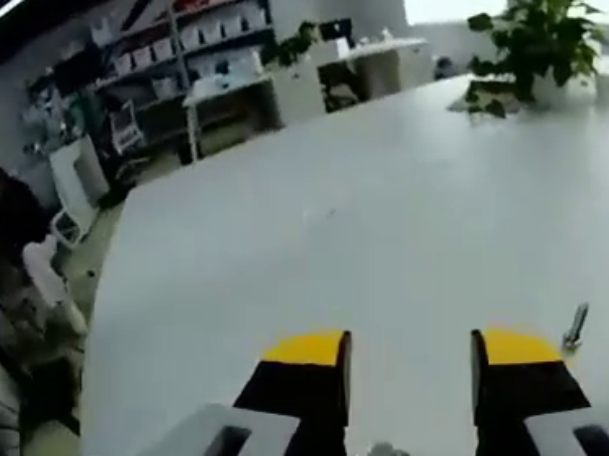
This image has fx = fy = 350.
distance camera point [306, 363]
[mm] Reply in plain English. Measured from the camera, point [306, 363] is 92 millimeters away.
How far away does point [531, 210] sit from the point where this was shot in mm? Reply in plain English. The depth of point [531, 210] is 429 millimeters.
Report the depth value at point [549, 315]. [mm] Reply in plain English. By my estimate, point [549, 315] is 289 millimeters from the camera.
Point [225, 119] — depth in mm? Reply in plain English. By my estimate, point [225, 119] is 4577 millimeters from the camera.
Given 300 millimeters, is point [225, 232] nearer the camera than that? (yes/no) no
Find the distance between point [331, 222] and the camera. [mm] Reply in plain English. In camera coordinates, point [331, 222] has a depth of 570 millimeters.
what's the real distance point [536, 134] to point [531, 210]
[mm] Reply in plain English. Going straight from point [536, 134] to point [531, 210] covers 323 millimeters.
